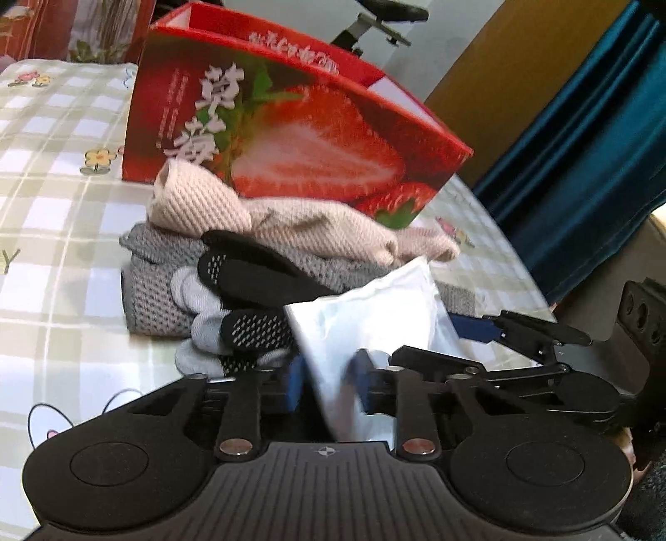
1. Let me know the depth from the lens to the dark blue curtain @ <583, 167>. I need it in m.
The depth is 0.599 m.
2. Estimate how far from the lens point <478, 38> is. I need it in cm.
57.5 cm or so.
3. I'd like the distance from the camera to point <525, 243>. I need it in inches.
Somewhere near 31.2 in.
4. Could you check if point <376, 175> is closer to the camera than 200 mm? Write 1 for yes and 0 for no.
0
